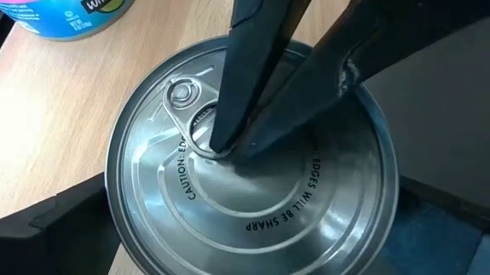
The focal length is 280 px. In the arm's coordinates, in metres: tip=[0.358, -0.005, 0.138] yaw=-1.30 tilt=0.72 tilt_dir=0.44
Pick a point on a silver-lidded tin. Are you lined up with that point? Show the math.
Silver-lidded tin: pixel (252, 180)
Spot straight below the gripper: (245, 172)
Gap right in the image ≈ 0.004 m
Gap up in the image ≈ -0.008 m
Image right, in the arm's axes = (cos(yaw), sin(yaw)) = (cos(-1.30), sin(-1.30)) = (0.267, -0.964)
Image up, in the arm's axes = (-sin(yaw), cos(yaw)) = (0.964, 0.267)
Move = gap right · image right + gap up · image up = 0.004 · (0.267, -0.964) + (-0.008) · (0.964, 0.267) = (-0.007, -0.006) m
Target = tip + move = (0.358, -0.005) + (-0.007, -0.006) = (0.351, -0.011) m
Length of the move = √((-0.007)² + (-0.006)²) = 0.009 m
Lined up (within 0.02 m)? 0.009 < 0.02, so yes
